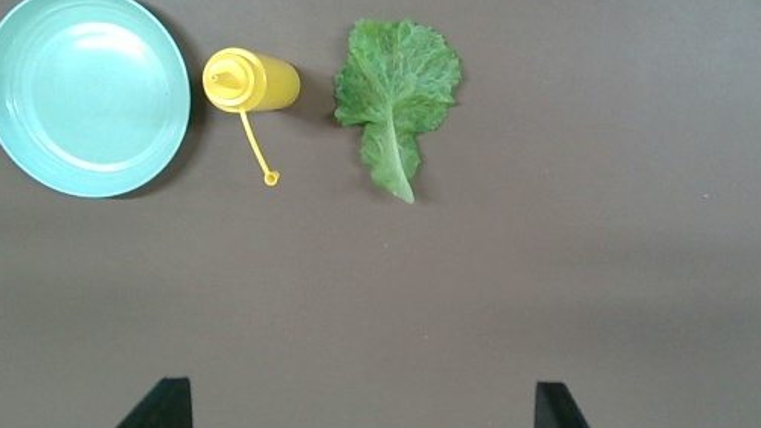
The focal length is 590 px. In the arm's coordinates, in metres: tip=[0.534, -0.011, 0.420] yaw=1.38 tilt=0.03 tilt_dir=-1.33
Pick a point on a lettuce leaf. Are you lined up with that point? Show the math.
Lettuce leaf: pixel (398, 77)
Going straight down, the gripper lands at: (402, 194)
Error right in the image: about -0.002 m
Error up in the image: about 0.107 m
Image right, in the arm's axes = (cos(yaw), sin(yaw)) = (cos(1.38), sin(1.38)) = (0.190, 0.982)
Image up, in the arm's axes = (-sin(yaw), cos(yaw)) = (-0.982, 0.190)
Move = error right * image right + error up * image up = -0.002 * (0.190, 0.982) + 0.107 * (-0.982, 0.190) = (-0.105, 0.018) m
Target = tip + move = (0.534, -0.011) + (-0.105, 0.018) = (0.429, 0.007) m
Length of the move = sqrt((-0.105)^2 + 0.018^2) = 0.107 m
Lined up (within 0.02 m)? 0.107 >= 0.02, so no
